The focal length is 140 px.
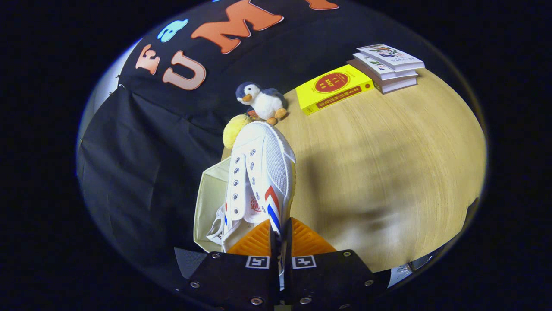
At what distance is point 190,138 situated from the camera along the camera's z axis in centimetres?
92.1

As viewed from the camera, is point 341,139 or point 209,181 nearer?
point 341,139

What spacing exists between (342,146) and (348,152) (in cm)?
2.5

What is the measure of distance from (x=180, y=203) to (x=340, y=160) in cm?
103.9

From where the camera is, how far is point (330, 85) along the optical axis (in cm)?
38.3

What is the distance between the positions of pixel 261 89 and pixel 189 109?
70.2 cm

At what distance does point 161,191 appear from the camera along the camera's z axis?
699 millimetres

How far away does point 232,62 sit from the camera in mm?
501

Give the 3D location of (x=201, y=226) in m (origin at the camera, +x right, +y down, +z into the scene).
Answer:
(-0.236, 0.226, 0.333)

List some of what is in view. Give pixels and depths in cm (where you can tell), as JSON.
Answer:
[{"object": "shoe", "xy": [263, 172]}, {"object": "box", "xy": [207, 207], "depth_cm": 37.4}]

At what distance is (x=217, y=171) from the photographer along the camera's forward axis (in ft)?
1.245

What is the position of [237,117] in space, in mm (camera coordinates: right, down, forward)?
(-191, -224, 583)

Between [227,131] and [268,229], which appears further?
[227,131]

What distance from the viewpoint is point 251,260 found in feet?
0.202

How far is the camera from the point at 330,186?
30.1 centimetres

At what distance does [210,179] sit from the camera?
16.20 inches

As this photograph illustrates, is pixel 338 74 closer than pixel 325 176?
No

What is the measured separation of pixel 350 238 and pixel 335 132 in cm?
29.7
